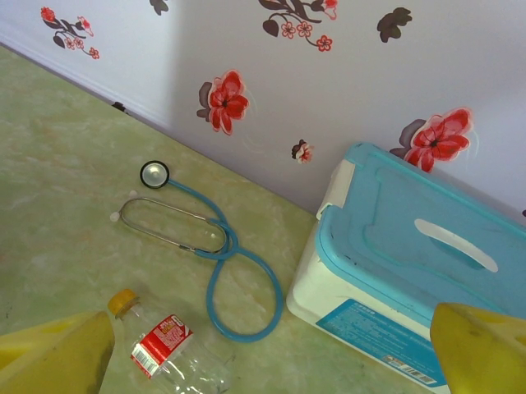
With x set to the light-blue lid at pixel x=411, y=271's center column, would img[:, x:] contain the blue stethoscope at pixel x=233, y=240's center?
A) no
B) yes
A
If the blue stethoscope at pixel x=233, y=240 tows the light-blue lid at pixel x=411, y=271 behind it, which way is the pair heading in the image, right or left?
A) right
B) left
B
First claim: the light-blue lid at pixel x=411, y=271 is not nearer the camera than the blue stethoscope at pixel x=233, y=240. Second claim: the blue stethoscope at pixel x=233, y=240 is not nearer the camera than the light-blue lid at pixel x=411, y=271. Which is accurate, the second claim or the first claim?
A) the first claim
B) the second claim
B
Does reaching the blue stethoscope at pixel x=233, y=240 with the camera take a longer move than reaching the light-blue lid at pixel x=411, y=271?
A) no
B) yes
B
